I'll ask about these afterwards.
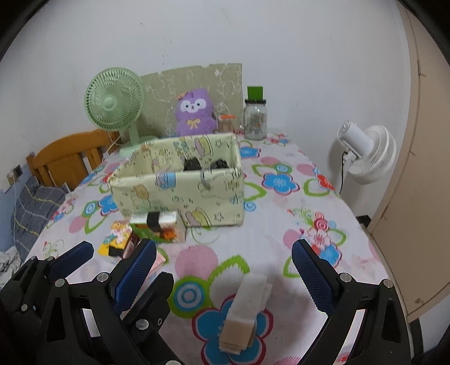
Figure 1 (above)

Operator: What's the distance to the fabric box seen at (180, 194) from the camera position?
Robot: ~22.0 cm
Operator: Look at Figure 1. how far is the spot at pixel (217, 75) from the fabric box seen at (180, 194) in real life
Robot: ~55.5 cm
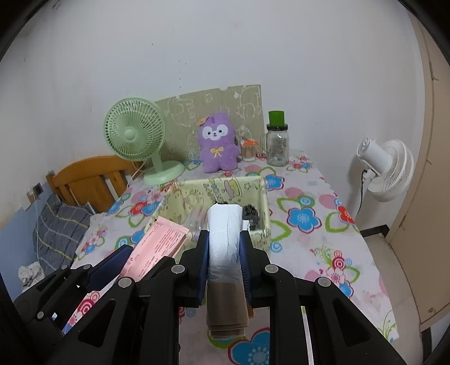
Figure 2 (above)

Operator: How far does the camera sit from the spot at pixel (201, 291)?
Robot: ~7.0 cm
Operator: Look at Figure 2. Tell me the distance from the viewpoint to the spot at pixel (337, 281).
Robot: ~21.6 cm
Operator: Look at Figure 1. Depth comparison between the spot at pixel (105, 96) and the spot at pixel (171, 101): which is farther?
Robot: the spot at pixel (171, 101)
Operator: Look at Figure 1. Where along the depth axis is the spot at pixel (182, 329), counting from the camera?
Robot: ~14.0 cm
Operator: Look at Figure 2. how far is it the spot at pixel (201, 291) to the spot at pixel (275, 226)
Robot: ~30.8 cm
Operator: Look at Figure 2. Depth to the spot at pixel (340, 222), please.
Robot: ~32.1 cm
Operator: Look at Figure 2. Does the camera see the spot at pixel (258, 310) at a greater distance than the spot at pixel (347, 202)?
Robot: no
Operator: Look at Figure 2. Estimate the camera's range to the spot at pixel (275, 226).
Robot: ~35.2 cm
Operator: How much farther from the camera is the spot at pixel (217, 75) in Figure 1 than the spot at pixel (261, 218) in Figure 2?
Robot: 26.3 cm
